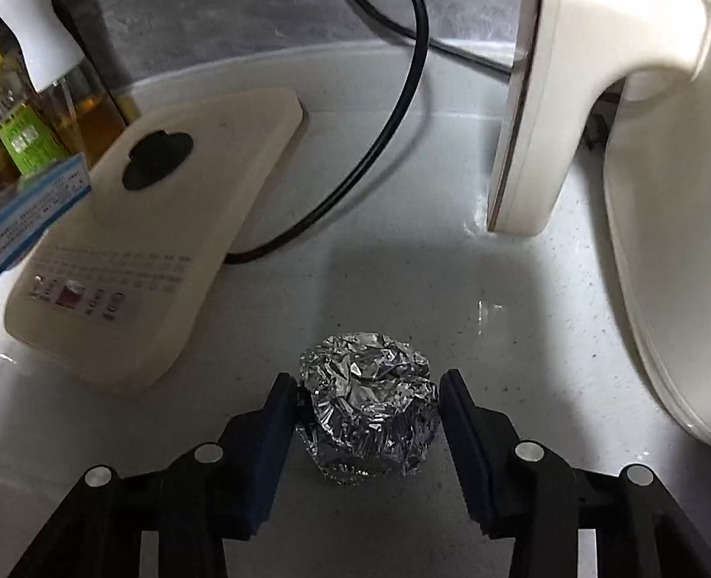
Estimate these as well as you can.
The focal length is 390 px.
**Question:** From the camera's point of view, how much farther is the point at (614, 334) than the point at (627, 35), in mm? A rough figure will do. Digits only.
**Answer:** 73

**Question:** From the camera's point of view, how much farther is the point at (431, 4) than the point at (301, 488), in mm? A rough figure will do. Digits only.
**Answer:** 61

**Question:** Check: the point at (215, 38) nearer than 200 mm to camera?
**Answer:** no

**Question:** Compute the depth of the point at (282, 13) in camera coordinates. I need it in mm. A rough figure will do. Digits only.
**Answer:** 219

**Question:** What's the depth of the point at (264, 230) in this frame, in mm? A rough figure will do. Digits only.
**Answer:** 209

